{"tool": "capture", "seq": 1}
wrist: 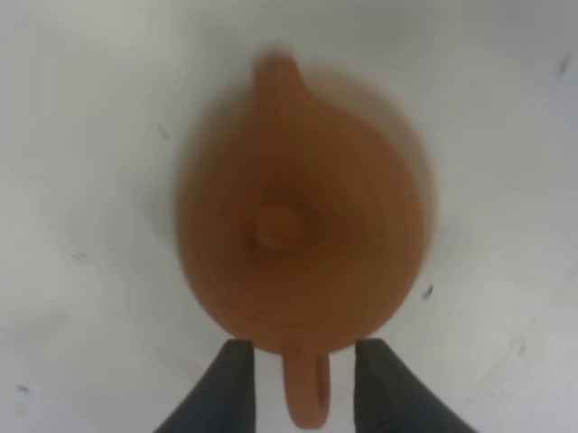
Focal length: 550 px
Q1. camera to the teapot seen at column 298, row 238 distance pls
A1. around 24.2 cm

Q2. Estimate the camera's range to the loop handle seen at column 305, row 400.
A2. around 26.5 cm

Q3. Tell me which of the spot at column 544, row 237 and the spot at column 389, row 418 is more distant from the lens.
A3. the spot at column 544, row 237

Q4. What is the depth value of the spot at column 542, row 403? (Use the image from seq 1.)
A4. around 24.9 cm

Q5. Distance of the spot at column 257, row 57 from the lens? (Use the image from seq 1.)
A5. around 24.8 cm

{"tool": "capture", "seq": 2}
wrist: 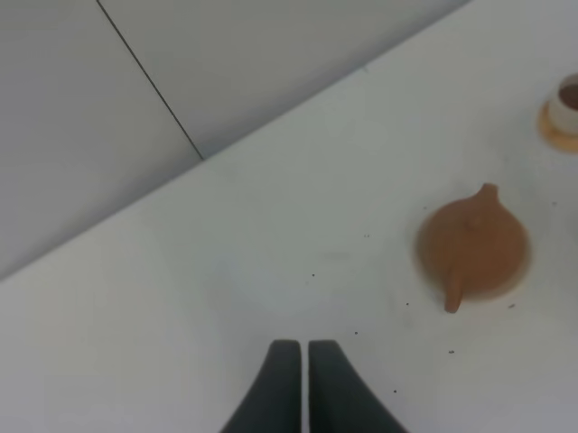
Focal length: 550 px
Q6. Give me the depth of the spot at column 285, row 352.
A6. around 11.1 cm

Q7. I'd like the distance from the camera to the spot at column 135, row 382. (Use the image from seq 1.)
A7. around 27.4 cm

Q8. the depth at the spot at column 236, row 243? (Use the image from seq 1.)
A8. around 24.7 cm

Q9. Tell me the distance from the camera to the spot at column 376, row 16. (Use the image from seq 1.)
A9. around 23.9 cm

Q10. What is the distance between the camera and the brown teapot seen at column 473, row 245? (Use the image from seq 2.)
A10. around 49.9 cm

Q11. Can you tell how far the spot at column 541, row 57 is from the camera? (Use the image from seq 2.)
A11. around 61.8 cm

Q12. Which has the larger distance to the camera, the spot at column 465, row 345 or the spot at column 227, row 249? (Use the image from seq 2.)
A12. the spot at column 227, row 249

